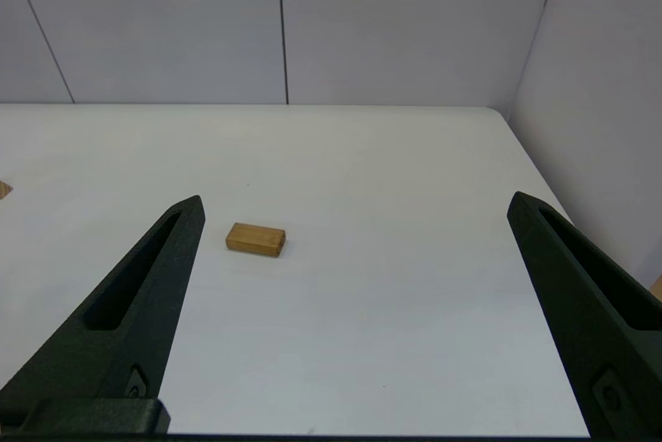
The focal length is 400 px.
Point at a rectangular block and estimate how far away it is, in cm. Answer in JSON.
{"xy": [251, 238], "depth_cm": 41.3}
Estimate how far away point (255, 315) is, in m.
0.352
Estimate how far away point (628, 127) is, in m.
0.399
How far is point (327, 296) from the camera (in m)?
0.368
